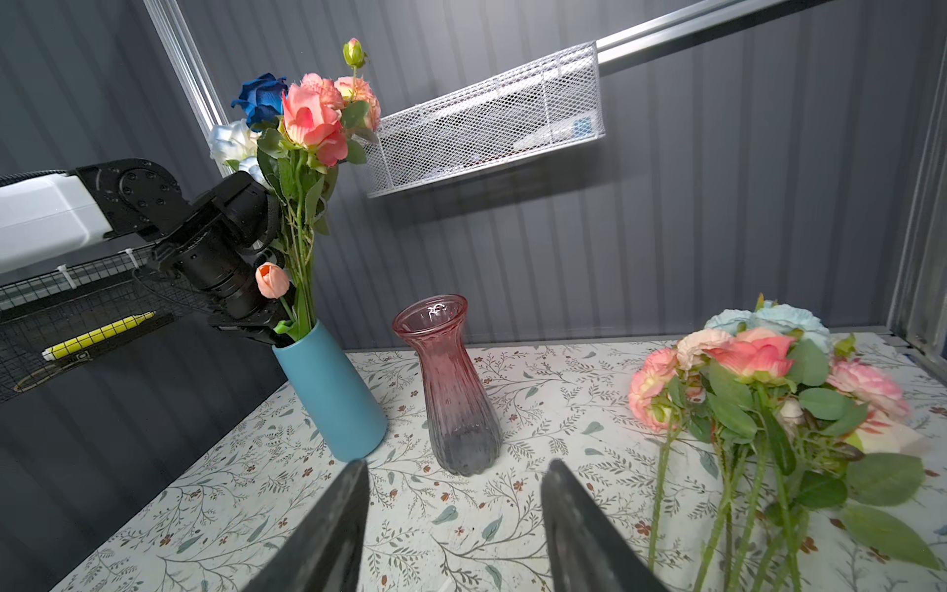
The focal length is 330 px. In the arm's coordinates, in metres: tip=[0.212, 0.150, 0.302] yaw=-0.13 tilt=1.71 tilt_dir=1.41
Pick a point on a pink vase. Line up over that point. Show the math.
Pink vase: at (461, 399)
Where the gripper would land: below the image
Offset right in the image ≈ -0.036 m
Offset up in the image ≈ 0.284 m
Image right, in the arm's axes = (cos(yaw), sin(yaw)) = (cos(-0.13), sin(-0.13)) = (0.992, -0.130)
Image up, in the arm's axes = (-sin(yaw), cos(yaw)) = (0.130, 0.992)
Move = offset right · image right + offset up · image up = -0.036 · (0.992, -0.130) + 0.284 · (0.130, 0.992) = (0.001, 0.286) m
Target = tip + move = (0.212, 0.150) + (0.001, 0.286) = (0.213, 0.436) m
Distance to move = √(0.001² + 0.286²) = 0.286 m
Lined up already (within 0.02 m)? 0.286 ≥ 0.02, so no
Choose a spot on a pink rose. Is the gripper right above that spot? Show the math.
Pink rose: at (353, 87)
Where the gripper would land: below the image
Offset right in the image ≈ -0.076 m
Offset up in the image ≈ 0.386 m
Image right, in the arm's axes = (cos(yaw), sin(yaw)) = (cos(-0.13), sin(-0.13)) = (0.992, -0.130)
Image up, in the arm's axes = (-sin(yaw), cos(yaw)) = (0.130, 0.992)
Move = offset right · image right + offset up · image up = -0.076 · (0.992, -0.130) + 0.386 · (0.130, 0.992) = (-0.025, 0.393) m
Target = tip + move = (0.212, 0.150) + (-0.025, 0.393) = (0.187, 0.543) m
Distance to move = √((-0.025)² + 0.393²) = 0.394 m
Lined up (within 0.02 m)? 0.394 ≥ 0.02, so no
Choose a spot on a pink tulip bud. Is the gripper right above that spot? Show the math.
Pink tulip bud: at (271, 276)
Where the gripper would land: below the image
Offset right in the image ≈ -0.233 m
Offset up in the image ≈ 0.331 m
Image right, in the arm's axes = (cos(yaw), sin(yaw)) = (cos(-0.13), sin(-0.13)) = (0.992, -0.130)
Image up, in the arm's axes = (-sin(yaw), cos(yaw)) = (0.130, 0.992)
Move = offset right · image right + offset up · image up = -0.233 · (0.992, -0.130) + 0.331 · (0.130, 0.992) = (-0.188, 0.359) m
Target = tip + move = (0.212, 0.150) + (-0.188, 0.359) = (0.024, 0.509) m
Distance to move = √((-0.188)² + 0.359²) = 0.405 m
Lined up (within 0.02 m)? 0.405 ≥ 0.02, so no
